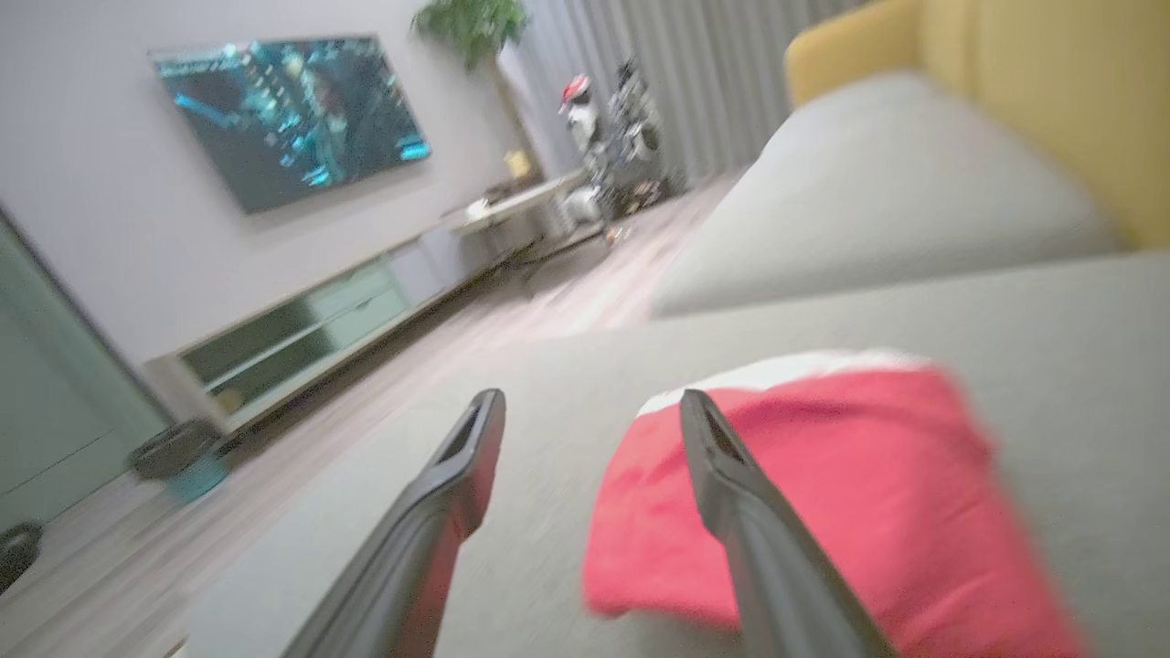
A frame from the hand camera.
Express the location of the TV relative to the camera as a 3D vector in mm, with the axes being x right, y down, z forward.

(-1437, -1276, 2160)

